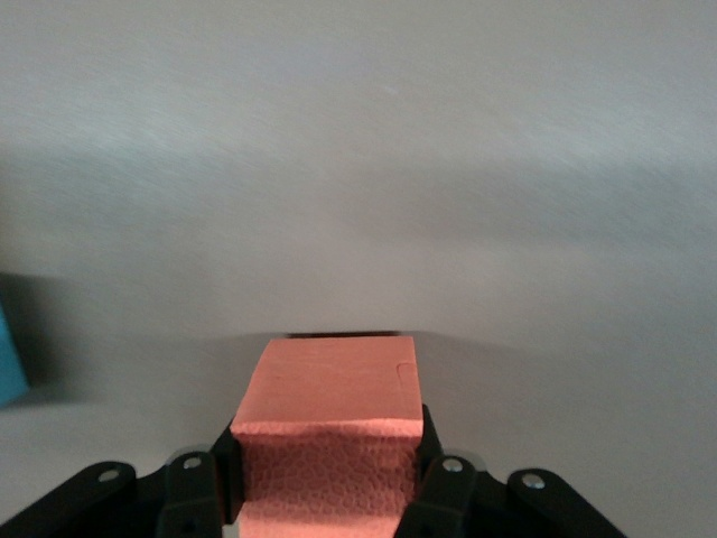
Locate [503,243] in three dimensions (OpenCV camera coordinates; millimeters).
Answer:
(58, -12, 179)

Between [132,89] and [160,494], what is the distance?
14.9 cm

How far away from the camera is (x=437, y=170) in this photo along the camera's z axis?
0.17 m

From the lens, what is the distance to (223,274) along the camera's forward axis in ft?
0.61

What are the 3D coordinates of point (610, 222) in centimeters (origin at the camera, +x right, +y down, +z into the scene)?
(10.1, -2.1, 17.6)

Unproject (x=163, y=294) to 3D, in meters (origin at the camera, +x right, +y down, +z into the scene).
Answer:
(-0.087, 0.009, 0.190)

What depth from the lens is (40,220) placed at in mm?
184

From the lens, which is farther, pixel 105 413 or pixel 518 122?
pixel 105 413

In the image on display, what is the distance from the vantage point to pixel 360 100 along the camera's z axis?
0.554ft

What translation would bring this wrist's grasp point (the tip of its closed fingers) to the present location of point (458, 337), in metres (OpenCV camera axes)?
(0.052, -0.034, 0.025)

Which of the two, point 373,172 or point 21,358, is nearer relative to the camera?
point 373,172

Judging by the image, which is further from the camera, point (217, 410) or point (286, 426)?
point (217, 410)

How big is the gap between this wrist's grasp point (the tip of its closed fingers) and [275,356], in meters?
0.04

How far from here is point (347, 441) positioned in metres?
0.13

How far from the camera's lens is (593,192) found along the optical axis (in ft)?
0.57

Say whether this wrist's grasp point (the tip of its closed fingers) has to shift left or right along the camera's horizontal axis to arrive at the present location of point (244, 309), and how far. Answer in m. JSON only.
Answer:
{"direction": "left", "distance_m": 0.041}

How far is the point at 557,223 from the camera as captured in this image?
177 millimetres

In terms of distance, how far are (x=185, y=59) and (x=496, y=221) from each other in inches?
5.47

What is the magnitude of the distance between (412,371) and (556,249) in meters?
0.08

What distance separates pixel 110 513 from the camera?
0.329ft

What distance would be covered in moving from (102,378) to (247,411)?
10.9 cm

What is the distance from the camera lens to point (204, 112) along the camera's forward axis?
17.2 cm

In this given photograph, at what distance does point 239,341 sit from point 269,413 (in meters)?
0.07

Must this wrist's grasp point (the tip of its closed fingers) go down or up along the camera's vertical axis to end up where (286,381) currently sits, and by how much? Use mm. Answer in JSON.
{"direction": "up", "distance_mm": 25}

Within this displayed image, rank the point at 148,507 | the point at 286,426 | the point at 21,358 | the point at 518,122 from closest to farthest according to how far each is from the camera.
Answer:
1. the point at 148,507
2. the point at 286,426
3. the point at 518,122
4. the point at 21,358

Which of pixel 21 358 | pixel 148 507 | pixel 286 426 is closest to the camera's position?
pixel 148 507

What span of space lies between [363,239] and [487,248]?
0.169ft
